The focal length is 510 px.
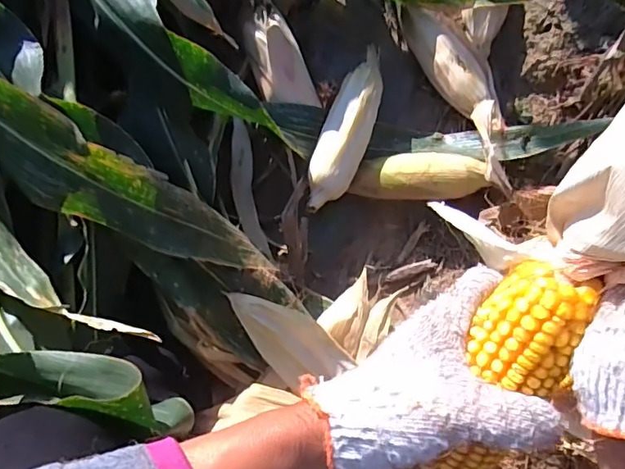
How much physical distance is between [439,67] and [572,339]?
1.932 ft

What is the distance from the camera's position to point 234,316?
1.985 ft

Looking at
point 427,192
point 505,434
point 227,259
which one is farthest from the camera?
point 427,192

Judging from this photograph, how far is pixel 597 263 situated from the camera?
22.8 centimetres

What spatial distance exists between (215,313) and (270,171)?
269mm

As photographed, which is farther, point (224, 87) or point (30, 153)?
point (224, 87)

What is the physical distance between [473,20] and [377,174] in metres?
0.286

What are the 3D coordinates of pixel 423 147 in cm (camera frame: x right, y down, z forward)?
(16.9, -13.1, 76.3)

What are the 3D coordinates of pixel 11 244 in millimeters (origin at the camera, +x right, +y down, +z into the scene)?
(-288, 10, 505)

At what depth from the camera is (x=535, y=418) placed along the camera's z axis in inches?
9.11

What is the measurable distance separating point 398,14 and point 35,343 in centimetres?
66.9

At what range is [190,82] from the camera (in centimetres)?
60.8

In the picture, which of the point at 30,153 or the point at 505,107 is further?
the point at 505,107

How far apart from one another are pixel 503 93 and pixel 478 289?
597 mm

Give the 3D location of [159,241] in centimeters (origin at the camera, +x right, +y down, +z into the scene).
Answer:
(-16.1, 0.7, 54.7)

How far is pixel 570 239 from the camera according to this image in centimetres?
24.3

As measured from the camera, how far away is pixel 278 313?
23.73 inches

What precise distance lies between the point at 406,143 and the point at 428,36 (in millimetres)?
160

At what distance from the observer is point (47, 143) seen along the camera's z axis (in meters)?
0.500

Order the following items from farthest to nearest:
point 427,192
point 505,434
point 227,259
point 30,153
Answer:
point 427,192 → point 227,259 → point 30,153 → point 505,434

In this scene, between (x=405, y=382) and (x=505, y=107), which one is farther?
(x=505, y=107)

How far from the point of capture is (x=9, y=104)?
1.608ft

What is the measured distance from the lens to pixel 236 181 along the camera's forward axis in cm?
75.4
